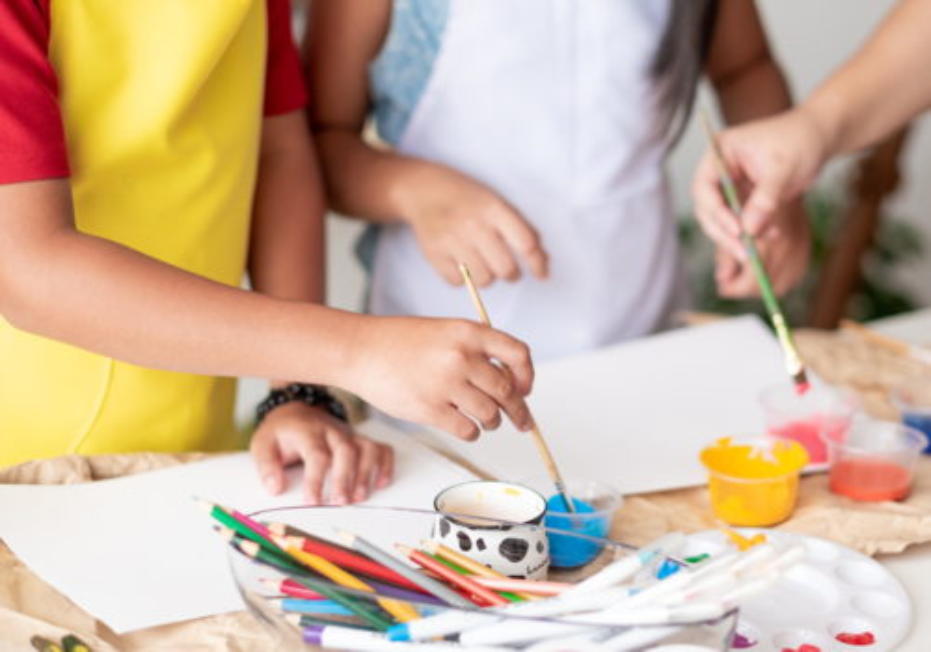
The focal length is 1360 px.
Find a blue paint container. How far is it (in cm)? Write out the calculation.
Position in the image: (580, 522)
Opposite edges: (576, 477), (576, 567)
Size in the image = 567 − 477 = 90 px
Physical size ≈ 5.4 cm
Distance = focal length × physical size ÷ size in the image = 1360 × 5.4 ÷ 90 = 81.6 cm
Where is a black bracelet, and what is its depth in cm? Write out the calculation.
Position in the image: (302, 395)
Opposite edges: (259, 403), (339, 401)
Size in the image = √((339 − 259)² + (403 − 401)²) = 80 px
Physical size ≈ 5.7 cm
Distance = focal length × physical size ÷ size in the image = 1360 × 5.7 ÷ 80 = 96.9 cm
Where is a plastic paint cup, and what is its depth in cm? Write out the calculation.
Position in the image: (753, 479)
Opposite edges: (708, 485), (807, 462)
Size in the image = √((807 − 708)² + (485 − 462)²) = 102 px
Physical size ≈ 6.5 cm
Distance = focal length × physical size ÷ size in the image = 1360 × 6.5 ÷ 102 = 86.7 cm
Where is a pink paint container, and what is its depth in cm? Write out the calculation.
Position in the image: (809, 418)
Opposite edges: (760, 405), (850, 423)
Size in the image = √((850 − 760)² + (423 − 405)²) = 92 px
Physical size ≈ 6.5 cm
Distance = focal length × physical size ÷ size in the image = 1360 × 6.5 ÷ 92 = 96.1 cm
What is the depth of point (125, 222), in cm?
90.2
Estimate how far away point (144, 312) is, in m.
0.785
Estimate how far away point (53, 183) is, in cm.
79.0
